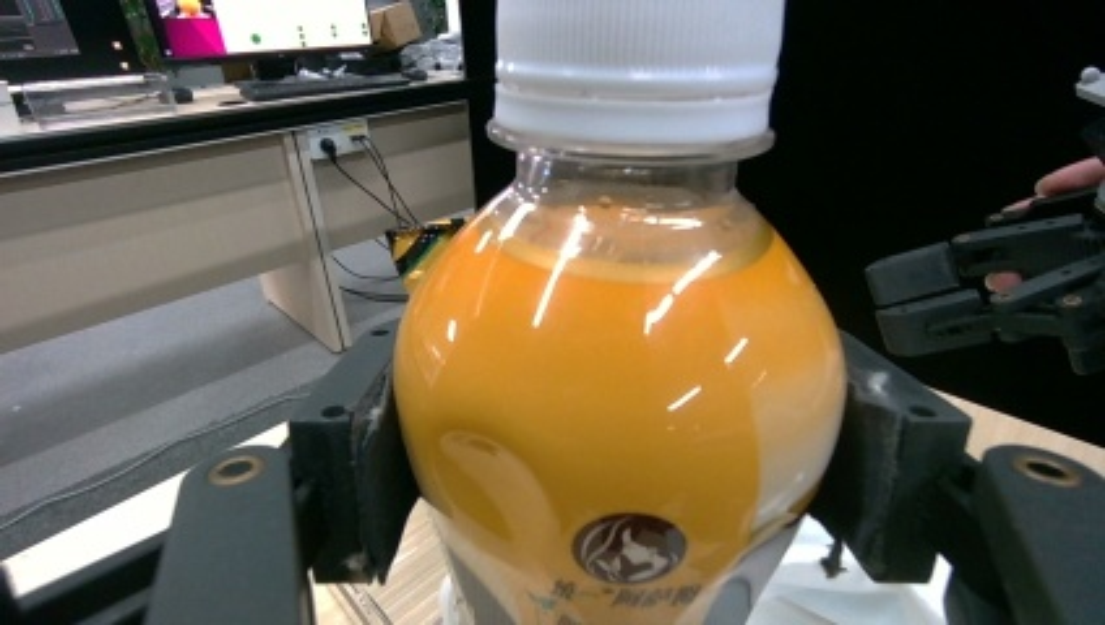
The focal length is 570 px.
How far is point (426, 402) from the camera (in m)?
0.069
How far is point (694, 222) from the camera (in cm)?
6.5
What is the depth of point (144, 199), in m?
1.236
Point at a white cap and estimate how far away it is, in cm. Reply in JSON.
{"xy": [631, 71], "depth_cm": 5.6}
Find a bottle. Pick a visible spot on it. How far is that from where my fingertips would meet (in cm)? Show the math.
Where the fingertips would meet: pixel (600, 350), depth ≈ 11.4 cm
Bottle: pixel (618, 360), depth ≈ 6.0 cm
Forward = object depth − fingertip depth = 6.0 − 11.4 = -5.4 cm
Right of the fingertips ≈ -0.3 cm
Down from the fingertips ≈ -0.2 cm
Total distance = √(forward² + right² + down²) = √((-5.4)² + (-0.3)² + (-0.2)²) = 5.4 cm
